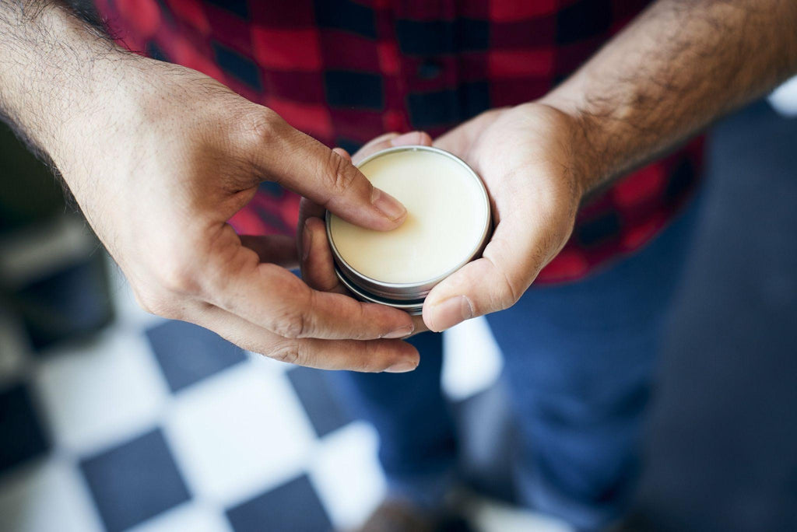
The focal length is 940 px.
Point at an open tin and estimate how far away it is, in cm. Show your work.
Pixel: (413, 289)
Edges: (366, 300), (472, 169)
Apparent size = sqrt((472 - 366)^2 + (300 - 169)^2) = 169 px
Physical size ≈ 6.5 cm
Depth = focal length * physical size / apparent size = 940 * 6.5 / 169 = 36.2 cm
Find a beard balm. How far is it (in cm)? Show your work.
Pixel: (423, 229)
Edges: (359, 297), (463, 162)
Apparent size = sqrt((463 - 359)^2 + (297 - 162)^2) = 170 px
Physical size ≈ 6.8 cm
Depth = focal length * physical size / apparent size = 940 * 6.8 / 170 = 37.6 cm
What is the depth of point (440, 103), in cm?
41.4
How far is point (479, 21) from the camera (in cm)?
38.7
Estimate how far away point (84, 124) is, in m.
0.339
